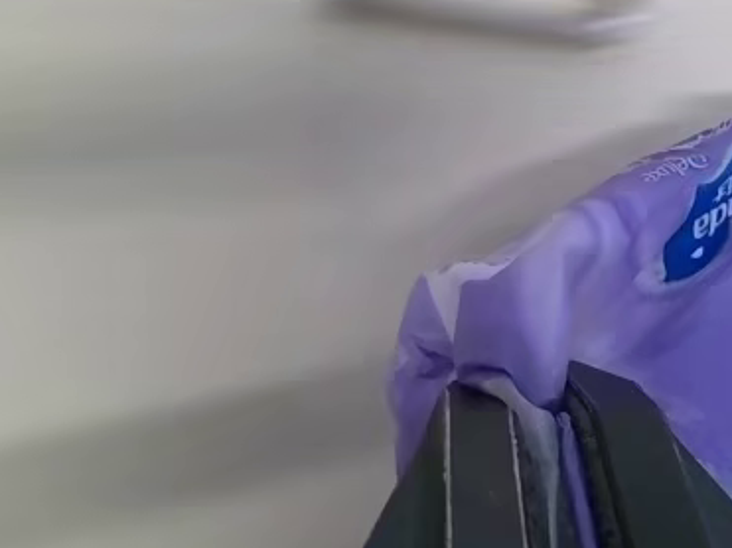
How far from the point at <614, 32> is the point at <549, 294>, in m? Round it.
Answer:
0.12
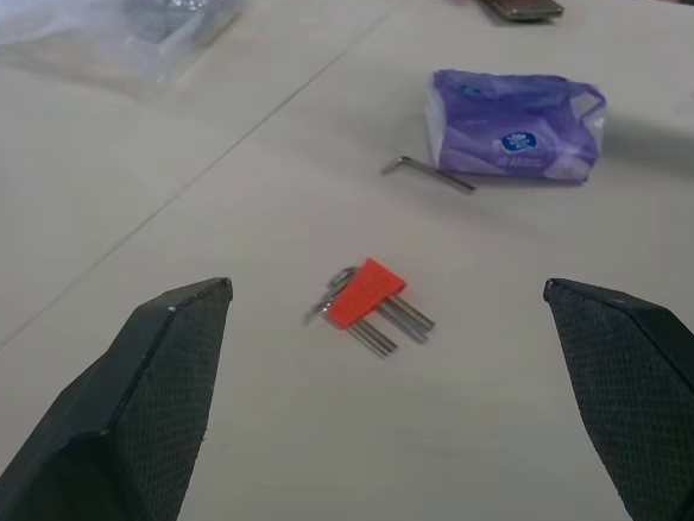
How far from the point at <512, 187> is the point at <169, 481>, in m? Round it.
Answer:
0.34
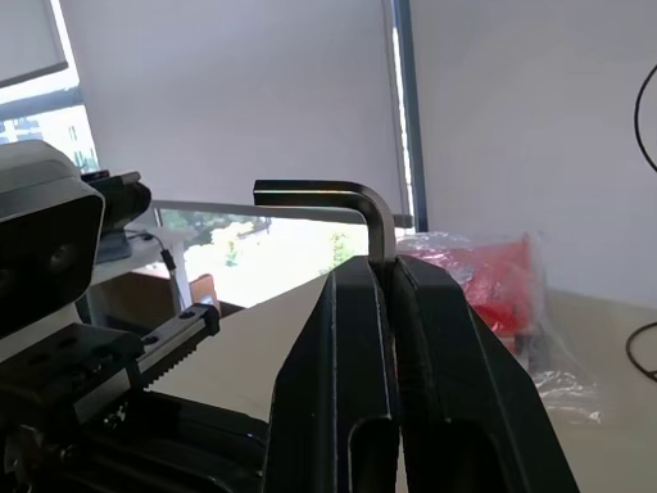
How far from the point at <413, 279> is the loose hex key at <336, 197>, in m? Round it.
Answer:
0.03
